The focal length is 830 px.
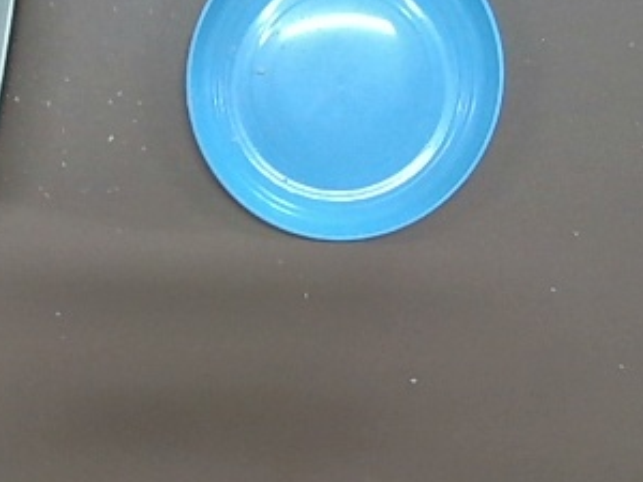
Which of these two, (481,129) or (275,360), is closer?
(481,129)

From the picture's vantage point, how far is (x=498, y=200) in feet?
1.912

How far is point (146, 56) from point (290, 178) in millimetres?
123

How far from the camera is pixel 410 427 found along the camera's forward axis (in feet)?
1.985

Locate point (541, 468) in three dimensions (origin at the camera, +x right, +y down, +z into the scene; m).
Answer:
(0.159, 0.167, 0.621)

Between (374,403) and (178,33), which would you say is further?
(374,403)

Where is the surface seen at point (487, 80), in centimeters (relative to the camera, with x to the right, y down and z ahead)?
(10.2, -10.0, 54.8)

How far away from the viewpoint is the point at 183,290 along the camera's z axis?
571 mm

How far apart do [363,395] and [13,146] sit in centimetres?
29.8

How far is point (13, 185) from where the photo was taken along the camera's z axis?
54.6 cm

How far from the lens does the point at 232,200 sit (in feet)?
1.849

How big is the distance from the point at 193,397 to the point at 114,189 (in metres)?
0.158

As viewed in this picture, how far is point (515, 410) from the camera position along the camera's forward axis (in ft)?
2.003

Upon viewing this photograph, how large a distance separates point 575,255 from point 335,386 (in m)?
0.188

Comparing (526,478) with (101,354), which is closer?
(101,354)

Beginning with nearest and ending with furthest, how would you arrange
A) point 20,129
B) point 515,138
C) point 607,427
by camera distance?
1. point 20,129
2. point 515,138
3. point 607,427

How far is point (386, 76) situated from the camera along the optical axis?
21.80 inches

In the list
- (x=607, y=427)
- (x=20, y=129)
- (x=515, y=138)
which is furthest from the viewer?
(x=607, y=427)

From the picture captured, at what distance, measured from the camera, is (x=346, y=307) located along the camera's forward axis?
585 mm

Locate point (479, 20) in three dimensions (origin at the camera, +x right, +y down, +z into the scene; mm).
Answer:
(95, -135, 539)

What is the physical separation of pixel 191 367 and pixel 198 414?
0.036 meters

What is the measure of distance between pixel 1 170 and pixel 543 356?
15.69 inches

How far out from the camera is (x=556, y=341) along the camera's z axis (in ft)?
1.984
